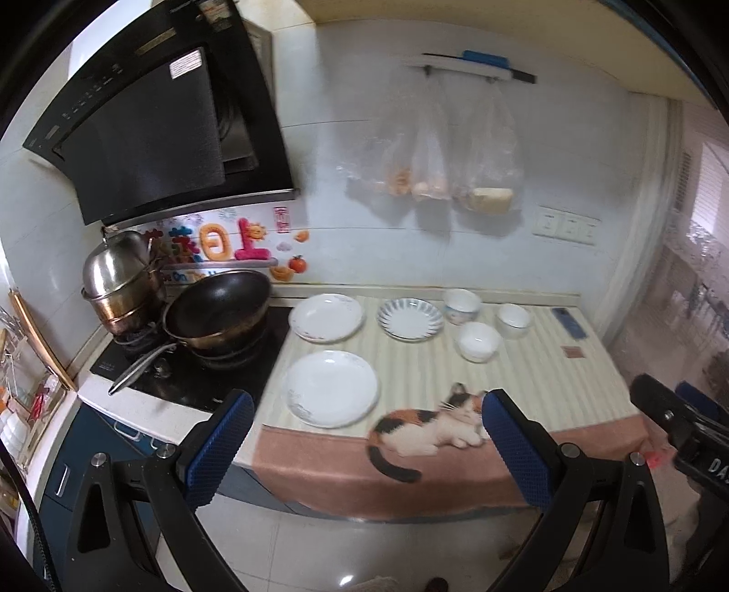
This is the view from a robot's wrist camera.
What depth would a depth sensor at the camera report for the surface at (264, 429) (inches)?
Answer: It's roughly 20.5in from the lens.
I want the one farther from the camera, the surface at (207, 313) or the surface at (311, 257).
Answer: That's the surface at (311, 257).
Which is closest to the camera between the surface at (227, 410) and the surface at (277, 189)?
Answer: The surface at (227, 410), by the look of it.
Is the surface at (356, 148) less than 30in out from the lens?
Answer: yes
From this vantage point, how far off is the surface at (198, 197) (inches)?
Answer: That's 24.1in.
